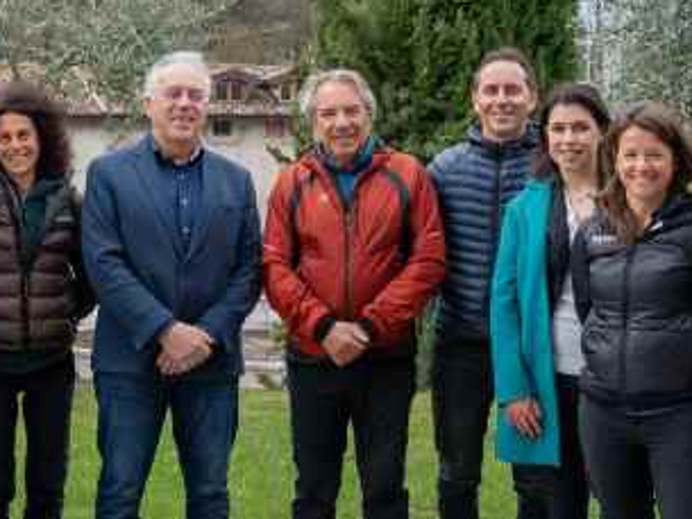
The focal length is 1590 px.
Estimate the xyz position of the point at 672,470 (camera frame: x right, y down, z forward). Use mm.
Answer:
(1031, 668, 5229)

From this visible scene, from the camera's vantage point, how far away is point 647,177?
5.21m

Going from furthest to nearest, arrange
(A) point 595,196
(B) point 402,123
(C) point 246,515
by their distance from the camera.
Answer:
(B) point 402,123 > (C) point 246,515 > (A) point 595,196

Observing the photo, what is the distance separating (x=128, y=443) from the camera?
6.13 m

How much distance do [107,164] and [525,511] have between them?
2.09 metres

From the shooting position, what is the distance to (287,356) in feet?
20.4

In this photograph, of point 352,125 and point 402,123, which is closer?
point 352,125

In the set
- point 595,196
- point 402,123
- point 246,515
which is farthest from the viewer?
point 402,123

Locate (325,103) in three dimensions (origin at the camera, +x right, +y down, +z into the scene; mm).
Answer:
(-77, -593, 6043)

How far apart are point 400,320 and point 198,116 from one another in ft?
3.64

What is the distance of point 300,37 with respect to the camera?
174 feet

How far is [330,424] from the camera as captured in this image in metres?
6.10

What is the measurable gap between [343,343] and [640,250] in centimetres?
118

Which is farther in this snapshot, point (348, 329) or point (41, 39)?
point (41, 39)

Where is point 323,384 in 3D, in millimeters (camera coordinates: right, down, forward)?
(-87, 469, 6040)

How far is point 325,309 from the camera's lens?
19.4ft

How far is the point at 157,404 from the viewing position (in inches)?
244

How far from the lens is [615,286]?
5.22m

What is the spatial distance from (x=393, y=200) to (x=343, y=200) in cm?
19

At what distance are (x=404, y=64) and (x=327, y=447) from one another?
982 cm

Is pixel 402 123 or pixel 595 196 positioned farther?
pixel 402 123

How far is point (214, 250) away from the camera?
6116mm

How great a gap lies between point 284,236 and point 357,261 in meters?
0.31
